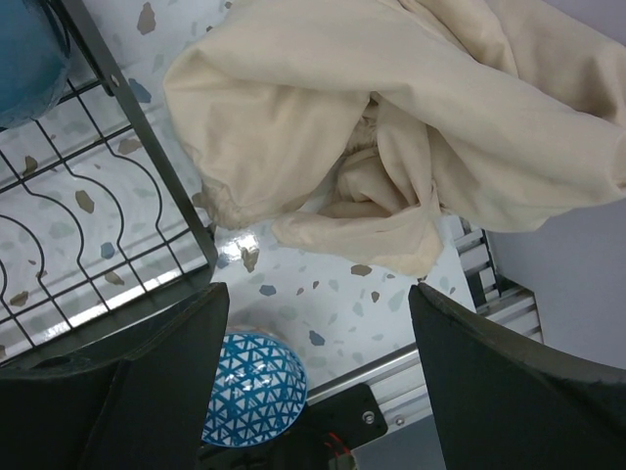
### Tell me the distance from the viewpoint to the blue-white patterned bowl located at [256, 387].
0.383 meters.

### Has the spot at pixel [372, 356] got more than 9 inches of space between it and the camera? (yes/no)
Yes.

